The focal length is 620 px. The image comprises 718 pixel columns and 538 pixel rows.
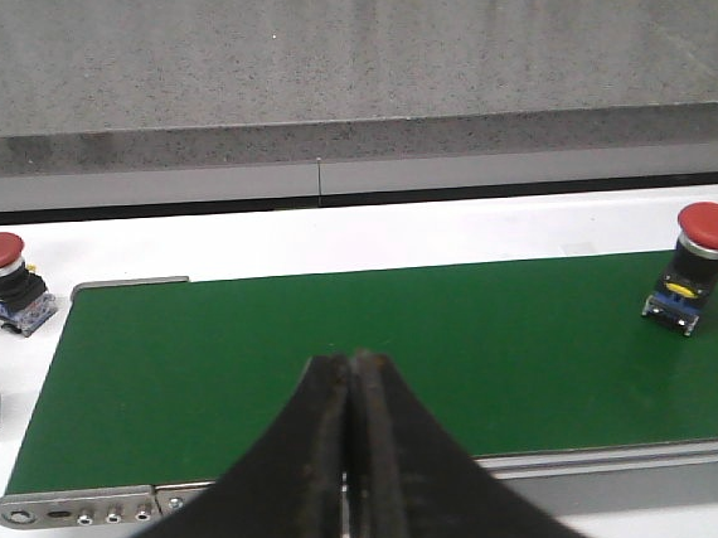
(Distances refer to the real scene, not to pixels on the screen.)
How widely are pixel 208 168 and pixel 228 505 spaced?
1.715 ft

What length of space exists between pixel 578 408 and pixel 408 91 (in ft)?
1.115

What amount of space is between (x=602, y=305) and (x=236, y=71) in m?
0.407

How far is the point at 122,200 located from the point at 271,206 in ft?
0.460

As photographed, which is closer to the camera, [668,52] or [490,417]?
[490,417]

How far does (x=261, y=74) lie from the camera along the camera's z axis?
60.0 cm

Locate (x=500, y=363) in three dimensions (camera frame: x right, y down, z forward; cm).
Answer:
(8.4, 5.6, 37.0)

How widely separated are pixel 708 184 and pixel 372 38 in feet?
1.228

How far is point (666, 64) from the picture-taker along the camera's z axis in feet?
1.992

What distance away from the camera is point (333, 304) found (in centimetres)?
41.0

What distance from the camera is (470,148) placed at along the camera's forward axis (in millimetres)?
566

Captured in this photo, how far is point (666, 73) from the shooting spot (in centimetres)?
59.3

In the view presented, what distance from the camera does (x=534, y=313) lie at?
40.1 cm

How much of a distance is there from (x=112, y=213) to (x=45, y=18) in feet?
0.958

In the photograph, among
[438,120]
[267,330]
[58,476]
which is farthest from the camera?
[438,120]

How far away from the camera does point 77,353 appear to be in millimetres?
380

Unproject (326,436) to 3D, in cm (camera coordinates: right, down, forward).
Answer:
(-0.4, 2.3, 8.5)

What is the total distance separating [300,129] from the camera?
53.8cm

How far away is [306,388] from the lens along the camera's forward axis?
102mm

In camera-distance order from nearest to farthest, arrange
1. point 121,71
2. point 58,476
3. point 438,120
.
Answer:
point 58,476, point 438,120, point 121,71

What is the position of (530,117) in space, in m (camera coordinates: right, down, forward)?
(0.152, -0.134, 0.548)

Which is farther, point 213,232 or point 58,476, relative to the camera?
point 213,232

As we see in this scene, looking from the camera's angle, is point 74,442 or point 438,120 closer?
point 74,442
